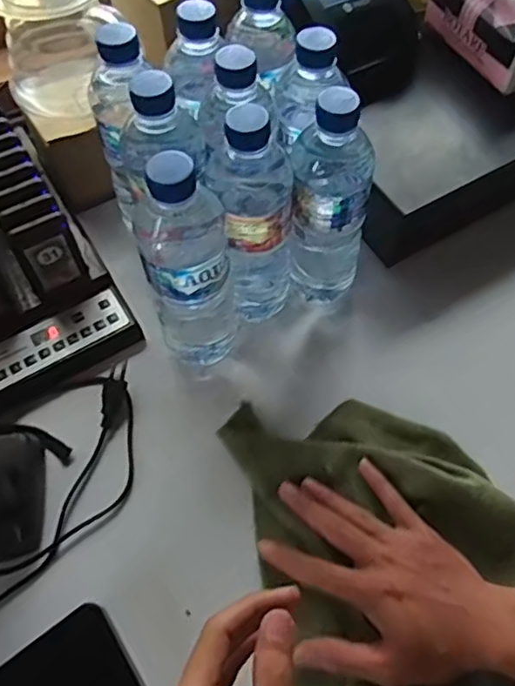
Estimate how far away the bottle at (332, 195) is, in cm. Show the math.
Opposite edges: (332, 86), (332, 303)
Actual span ≈ 18.2 cm
Span in the image = 303 − 86 = 217 px
Focal length ≈ 610 px
Depth = focal length × actual span / span in the image = 610 × 18.2 / 217 = 51.2 cm
